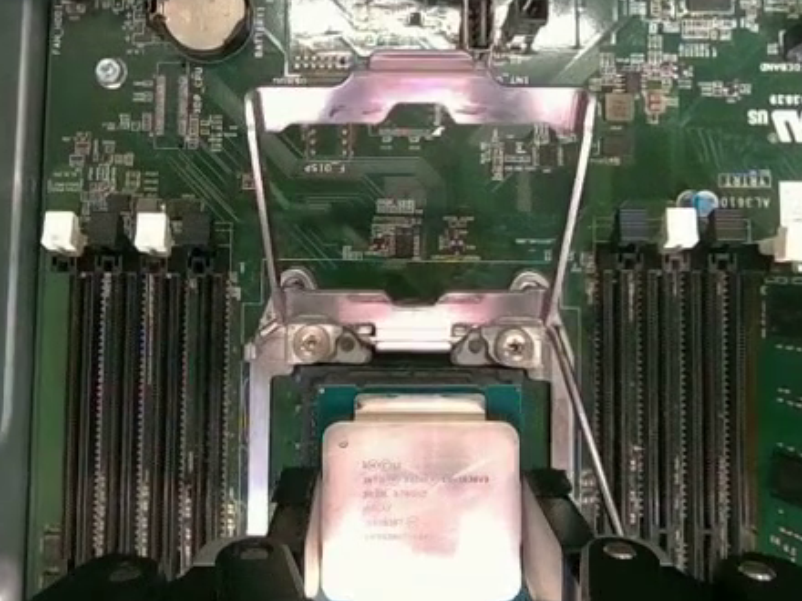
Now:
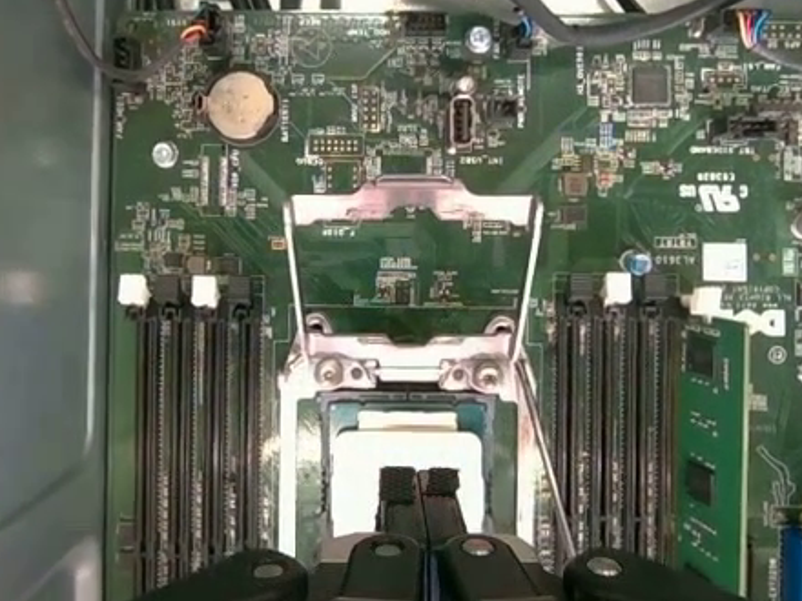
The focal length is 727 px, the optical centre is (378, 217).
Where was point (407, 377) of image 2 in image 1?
[411, 347]
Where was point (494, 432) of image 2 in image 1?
[525, 420]
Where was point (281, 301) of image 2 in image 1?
[253, 254]
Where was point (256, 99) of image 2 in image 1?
[223, 2]
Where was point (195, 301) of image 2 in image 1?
[140, 245]
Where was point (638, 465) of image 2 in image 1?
[706, 461]
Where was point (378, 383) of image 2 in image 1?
[374, 355]
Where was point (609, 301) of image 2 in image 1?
[670, 245]
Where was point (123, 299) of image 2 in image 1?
[47, 242]
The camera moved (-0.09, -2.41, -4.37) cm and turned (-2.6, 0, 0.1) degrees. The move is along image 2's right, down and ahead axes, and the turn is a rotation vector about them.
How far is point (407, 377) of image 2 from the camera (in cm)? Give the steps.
Same point in image 1: (411, 347)
Lens distortion: small
Without the rotation = (411, 347) rotated by (2.6, 0, -0.1) degrees = (411, 313)
Parallax in y = 313 - 377 = -64 px
Pixels from centre = 313 - 217 = 96 px
Depth = (focal length * move down - pixels from centre * move ahead) / parallax = (727 * (-2.41) - 96 * (-4.37)) / (-64) = (-1752.07 - (-419.52)) / (-64) = -1332.55 / (-64) = 20.8 cm
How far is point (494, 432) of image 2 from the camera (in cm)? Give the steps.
Same point in image 1: (525, 420)
Lens distortion: small
Without the rotation = (525, 420) rotated by (2.6, 0, -0.1) degrees = (524, 385)
Parallax in y = 385 - 432 = -47 px
Pixels from centre = 385 - 217 = 168 px
Depth = (focal length * move down - pixels from centre * move ahead) / parallax = (727 * (-2.41) - 168 * (-4.37)) / (-47) = (-1752.07 - (-734.16)) / (-47) = -1017.91 / (-47) = 21.7 cm
